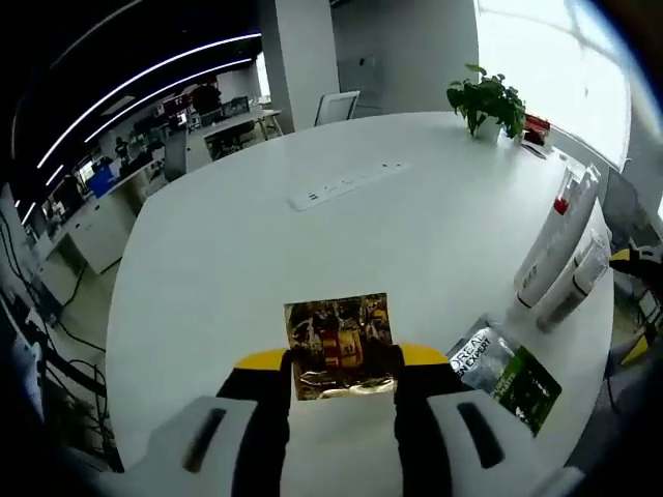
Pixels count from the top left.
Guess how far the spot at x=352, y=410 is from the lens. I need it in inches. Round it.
It's 6 inches away.
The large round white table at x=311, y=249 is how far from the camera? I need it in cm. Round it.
Approximately 31 centimetres.
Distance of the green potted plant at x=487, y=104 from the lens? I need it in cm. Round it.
Around 54 centimetres.
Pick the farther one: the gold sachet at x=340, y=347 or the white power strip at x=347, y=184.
Looks like the white power strip.
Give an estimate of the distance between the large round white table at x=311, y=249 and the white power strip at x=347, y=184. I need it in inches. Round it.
Just about 7 inches.
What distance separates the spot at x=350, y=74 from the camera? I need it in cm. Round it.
The spot at x=350, y=74 sits about 258 centimetres away.
